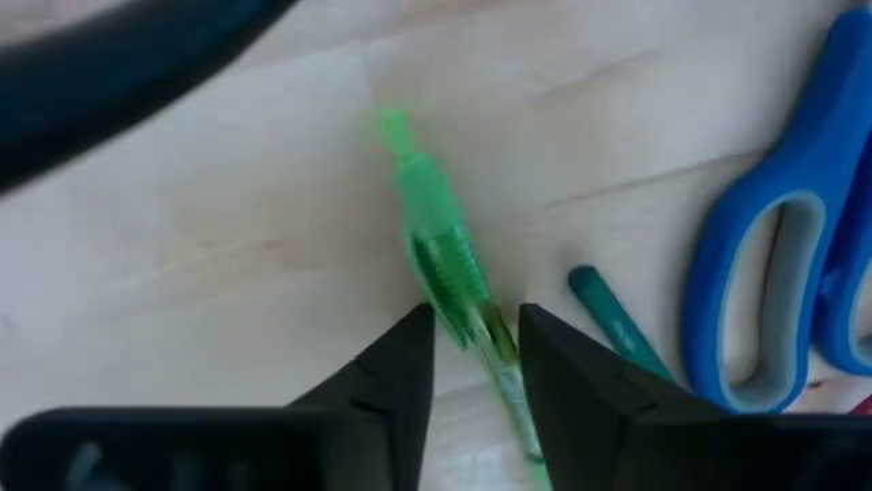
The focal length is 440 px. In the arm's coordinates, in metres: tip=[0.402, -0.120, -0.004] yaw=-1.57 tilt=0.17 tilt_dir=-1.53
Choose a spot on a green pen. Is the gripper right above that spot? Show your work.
Green pen: pixel (443, 259)
Where the gripper would land: (479, 327)
Error right in the picture: about -0.010 m
Error up in the picture: about 0.021 m
Picture right, in the arm's axes = (cos(yaw), sin(yaw)) = (cos(-1.57), sin(-1.57)) = (0.001, -1.000)
Picture up, in the arm's axes = (-sin(yaw), cos(yaw)) = (1.000, 0.001)
Move = error right * picture right + error up * picture up = -0.010 * (0.001, -1.000) + 0.021 * (1.000, 0.001) = (0.021, 0.010) m
New position = tip + move = (0.402, -0.120) + (0.021, 0.010) = (0.423, -0.110) m
Length of the move = sqrt(0.021^2 + 0.010^2) = 0.023 m
Lined up (within 0.02 m)? 0.023 >= 0.02, so no
